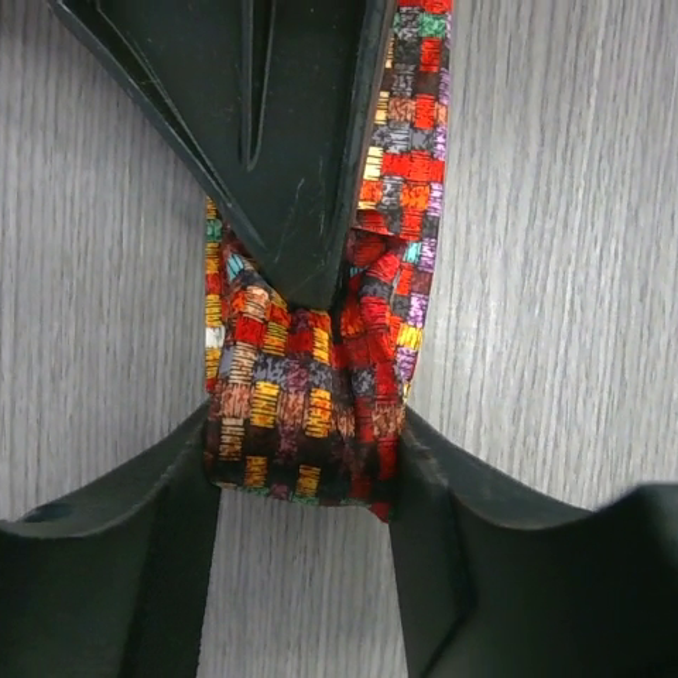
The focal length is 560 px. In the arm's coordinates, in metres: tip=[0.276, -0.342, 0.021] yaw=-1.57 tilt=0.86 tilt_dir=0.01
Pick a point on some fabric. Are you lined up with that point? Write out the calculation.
Fabric: pixel (310, 384)
Spot straight below the gripper: (309, 409)
Gap right in the image ~ 0.001 m
Gap up in the image ~ 0.010 m
Image right, in the arm's axes = (cos(yaw), sin(yaw)) = (cos(-1.57), sin(-1.57)) = (0.001, -1.000)
Image up, in the arm's axes = (-sin(yaw), cos(yaw)) = (1.000, 0.001)
Move = gap right * image right + gap up * image up = 0.001 * (0.001, -1.000) + 0.010 * (1.000, 0.001) = (0.010, -0.001) m
Target = tip + move = (0.276, -0.342) + (0.010, -0.001) = (0.286, -0.343) m
Distance to move = sqrt(0.010**2 + (-0.001)**2) = 0.010 m
Lined up (within 0.02 m)? 0.010 < 0.02, so yes
